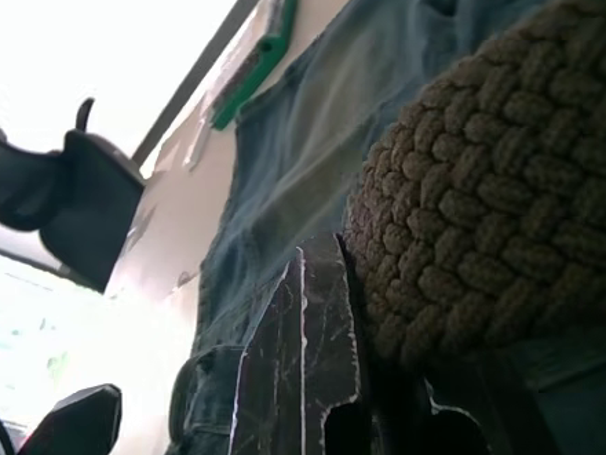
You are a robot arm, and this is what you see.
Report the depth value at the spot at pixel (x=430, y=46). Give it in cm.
23.5 centimetres.
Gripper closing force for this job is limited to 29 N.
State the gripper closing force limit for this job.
29 N
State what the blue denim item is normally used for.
It appears to be a garment, which is normally worn as clothing.
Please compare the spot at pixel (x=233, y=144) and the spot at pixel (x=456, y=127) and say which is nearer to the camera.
The spot at pixel (x=456, y=127).
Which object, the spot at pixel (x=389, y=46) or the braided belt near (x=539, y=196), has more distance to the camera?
The spot at pixel (x=389, y=46).
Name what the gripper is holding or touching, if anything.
A brown braided item
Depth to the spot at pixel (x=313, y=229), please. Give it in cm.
29.0 centimetres.
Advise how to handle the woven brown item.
Grip it firmly but gently, and avoid snagging or pulling its woven strands.
